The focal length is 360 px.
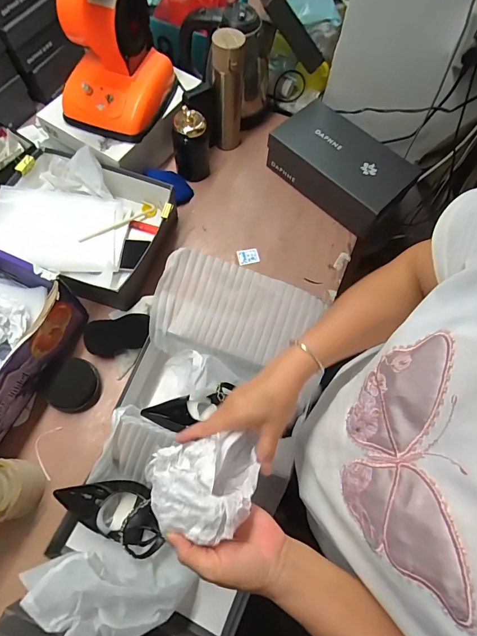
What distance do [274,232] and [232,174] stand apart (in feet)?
0.607

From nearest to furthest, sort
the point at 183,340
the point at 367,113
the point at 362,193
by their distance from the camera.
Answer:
the point at 183,340, the point at 362,193, the point at 367,113

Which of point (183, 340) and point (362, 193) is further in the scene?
point (362, 193)

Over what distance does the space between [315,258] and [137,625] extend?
675 millimetres

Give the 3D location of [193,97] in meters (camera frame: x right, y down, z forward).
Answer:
(-0.093, -0.456, 0.743)

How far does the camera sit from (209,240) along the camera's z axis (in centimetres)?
78.1

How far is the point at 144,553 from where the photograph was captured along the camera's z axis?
529 mm

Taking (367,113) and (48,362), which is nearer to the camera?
(48,362)

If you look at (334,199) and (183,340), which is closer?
(183,340)

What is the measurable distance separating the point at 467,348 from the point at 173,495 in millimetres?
283

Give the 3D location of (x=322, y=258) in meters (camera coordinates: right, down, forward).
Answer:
(0.181, -0.129, 0.780)

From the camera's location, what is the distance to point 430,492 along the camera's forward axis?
0.836 ft

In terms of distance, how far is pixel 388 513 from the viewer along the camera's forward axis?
0.276 meters

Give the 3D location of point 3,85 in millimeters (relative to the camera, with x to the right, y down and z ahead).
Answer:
(-522, -517, 796)

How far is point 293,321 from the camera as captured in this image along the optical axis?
2.040ft

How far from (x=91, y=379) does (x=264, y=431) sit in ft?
1.259

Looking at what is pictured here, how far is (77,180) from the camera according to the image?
2.362ft

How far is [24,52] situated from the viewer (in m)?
0.784

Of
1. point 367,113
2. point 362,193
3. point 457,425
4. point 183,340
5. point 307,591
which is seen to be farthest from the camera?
point 367,113

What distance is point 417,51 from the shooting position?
72.9cm

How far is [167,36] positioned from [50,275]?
0.667 metres

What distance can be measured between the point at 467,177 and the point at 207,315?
665mm

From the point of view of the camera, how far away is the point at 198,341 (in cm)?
61.8
